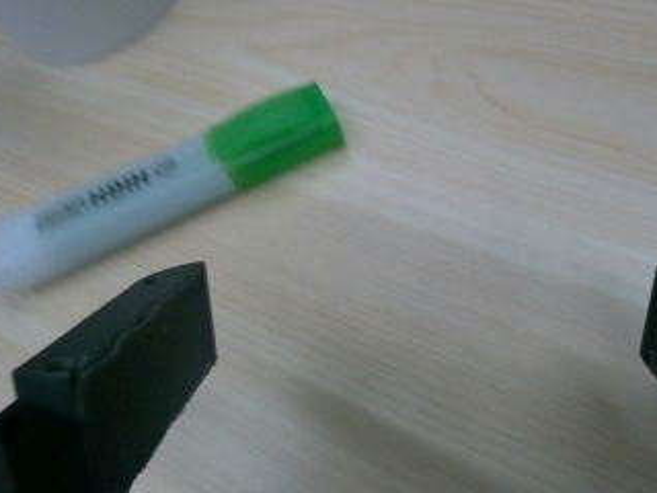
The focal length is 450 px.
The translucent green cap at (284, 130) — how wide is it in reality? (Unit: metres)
0.023 metres
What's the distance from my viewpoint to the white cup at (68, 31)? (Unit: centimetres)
18.3 centimetres
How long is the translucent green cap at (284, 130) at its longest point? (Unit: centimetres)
4.0 centimetres
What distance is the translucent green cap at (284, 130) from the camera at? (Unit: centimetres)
14.3 centimetres
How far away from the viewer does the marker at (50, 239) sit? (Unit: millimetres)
136 millimetres
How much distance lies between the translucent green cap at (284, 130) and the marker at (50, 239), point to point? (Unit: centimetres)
7.9 centimetres
